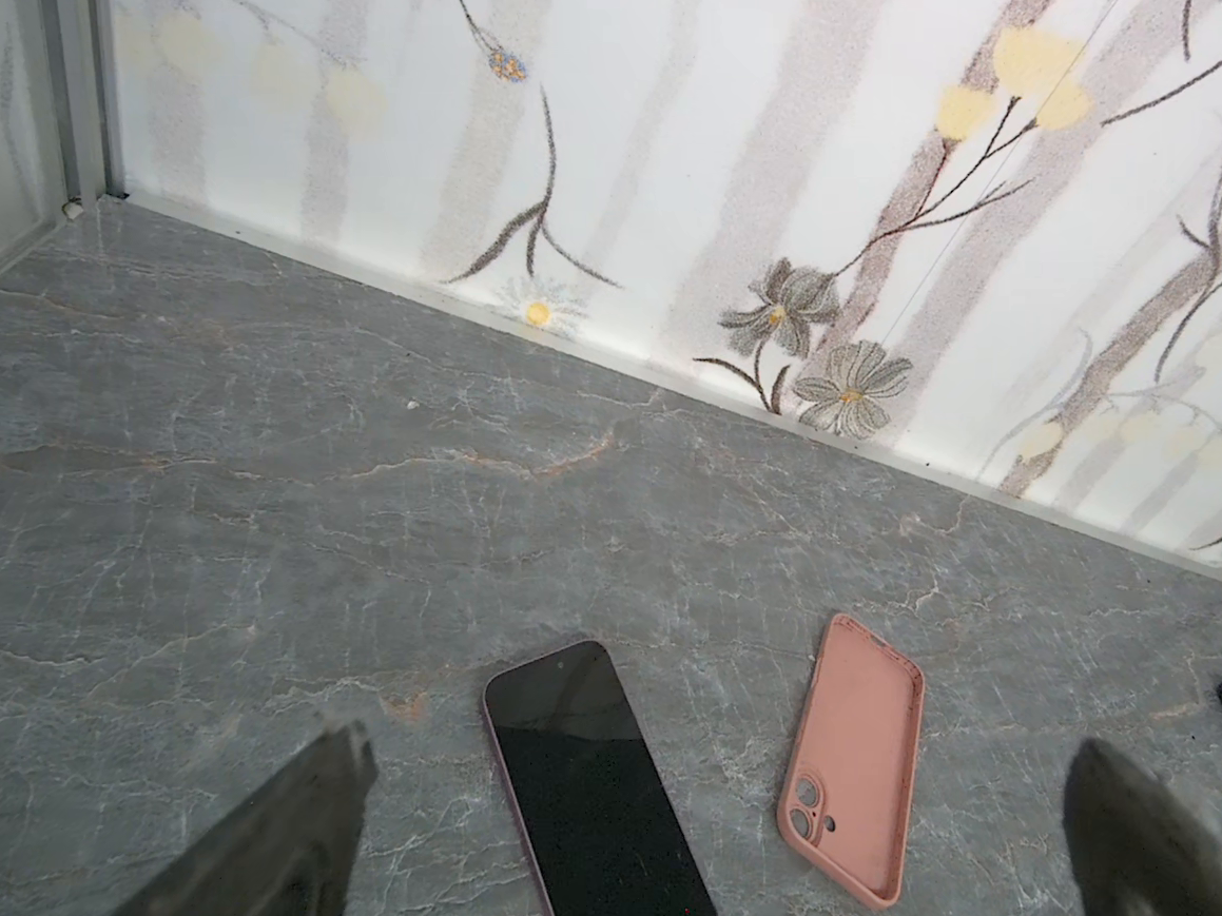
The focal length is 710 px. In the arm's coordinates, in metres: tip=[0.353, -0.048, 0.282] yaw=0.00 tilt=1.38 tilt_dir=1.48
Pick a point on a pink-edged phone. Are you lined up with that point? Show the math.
Pink-edged phone: at (601, 817)
Where the gripper would land if lowered straight down: below the picture
Offset right in the picture ≈ 0.071 m
Offset up in the picture ≈ 0.096 m
Picture right, in the arm's axes = (cos(yaw), sin(yaw)) = (cos(0.00), sin(0.00)) = (1.000, 0.000)
Picture up, in the arm's axes = (-sin(yaw), cos(yaw)) = (0.000, 1.000)
Move = offset right × picture right + offset up × picture up = 0.071 × (1.000, 0.000) + 0.096 × (0.000, 1.000) = (0.071, 0.096) m
Goal = tip + move = (0.353, -0.048) + (0.071, 0.096) = (0.424, 0.048) m
Distance to move = √(0.071² + 0.096²) = 0.119 m
Lined up (within 0.02 m)? 0.119 ≥ 0.02, so no
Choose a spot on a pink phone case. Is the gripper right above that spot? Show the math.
Pink phone case: at (859, 780)
Where the gripper would land if lowered straight down: below the picture
Offset right in the picture ≈ 0.227 m
Offset up in the picture ≈ 0.139 m
Picture right, in the arm's axes = (cos(yaw), sin(yaw)) = (cos(0.00), sin(0.00)) = (1.000, 0.000)
Picture up, in the arm's axes = (-sin(yaw), cos(yaw)) = (0.000, 1.000)
Move = offset right × picture right + offset up × picture up = 0.227 × (1.000, 0.000) + 0.139 × (0.000, 1.000) = (0.227, 0.139) m
Goal = tip + move = (0.353, -0.048) + (0.227, 0.139) = (0.580, 0.091) m
Distance to move = √(0.227² + 0.139²) = 0.266 m
Lined up (within 0.02 m)? 0.266 ≥ 0.02, so no
